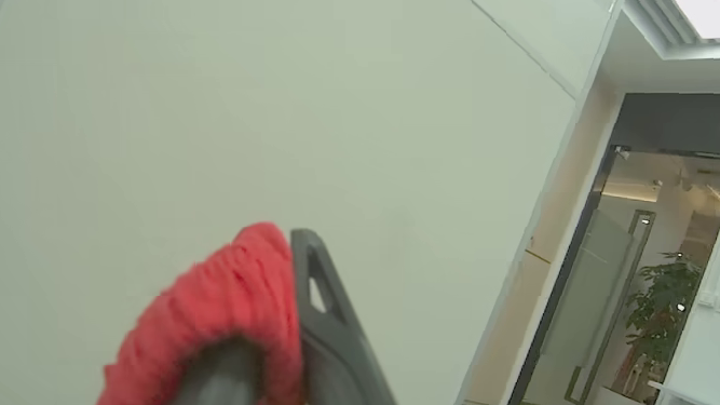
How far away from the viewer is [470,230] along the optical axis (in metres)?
0.985

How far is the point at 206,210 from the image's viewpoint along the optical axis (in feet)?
2.146

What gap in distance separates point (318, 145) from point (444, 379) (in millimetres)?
537

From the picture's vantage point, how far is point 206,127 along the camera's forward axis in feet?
2.078

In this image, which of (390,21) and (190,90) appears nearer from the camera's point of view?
(190,90)

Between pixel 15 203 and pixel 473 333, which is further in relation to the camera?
pixel 473 333

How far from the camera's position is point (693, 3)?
296.1 centimetres

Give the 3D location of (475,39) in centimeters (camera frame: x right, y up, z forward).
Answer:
(18.1, 26.2, 89.6)

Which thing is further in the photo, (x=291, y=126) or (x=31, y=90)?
(x=291, y=126)

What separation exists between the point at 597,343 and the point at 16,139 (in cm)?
431.9

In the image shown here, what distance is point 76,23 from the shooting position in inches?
20.36

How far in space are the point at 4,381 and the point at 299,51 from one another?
53.8 centimetres

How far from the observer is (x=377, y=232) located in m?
0.845

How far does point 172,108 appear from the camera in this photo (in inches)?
23.67

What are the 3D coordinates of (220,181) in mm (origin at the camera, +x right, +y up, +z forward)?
(-177, 26, 659)

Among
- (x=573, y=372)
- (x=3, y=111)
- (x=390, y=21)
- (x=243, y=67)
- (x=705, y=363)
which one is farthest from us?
(x=573, y=372)

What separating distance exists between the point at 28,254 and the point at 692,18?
3.434 meters

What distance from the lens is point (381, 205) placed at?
0.839 m

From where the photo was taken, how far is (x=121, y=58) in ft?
1.815

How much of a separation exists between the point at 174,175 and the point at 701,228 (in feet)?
12.761

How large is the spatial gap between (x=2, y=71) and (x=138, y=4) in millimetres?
163

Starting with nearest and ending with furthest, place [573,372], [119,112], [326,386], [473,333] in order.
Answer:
[326,386] → [119,112] → [473,333] → [573,372]

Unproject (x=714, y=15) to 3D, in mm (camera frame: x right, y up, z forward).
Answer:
(1779, 952, 2991)
